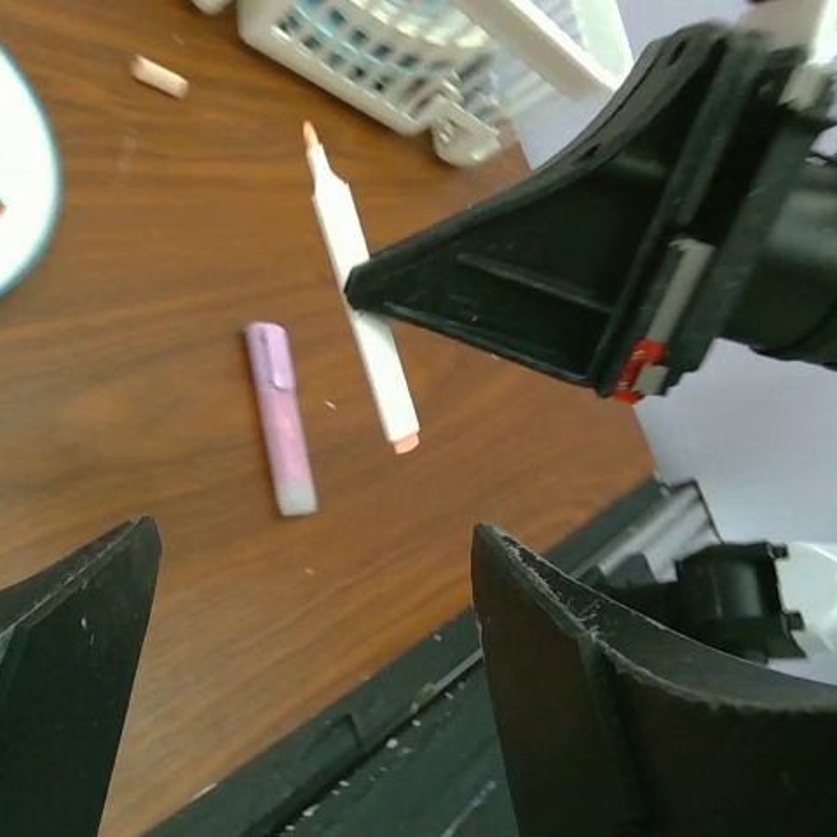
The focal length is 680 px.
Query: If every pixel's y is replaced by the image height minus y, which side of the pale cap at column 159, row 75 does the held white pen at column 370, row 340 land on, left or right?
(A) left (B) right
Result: (B)
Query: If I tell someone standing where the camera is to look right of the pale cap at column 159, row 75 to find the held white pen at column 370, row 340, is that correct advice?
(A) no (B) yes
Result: (B)
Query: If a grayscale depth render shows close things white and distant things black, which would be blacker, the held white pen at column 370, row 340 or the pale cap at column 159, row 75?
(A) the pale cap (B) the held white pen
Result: (A)
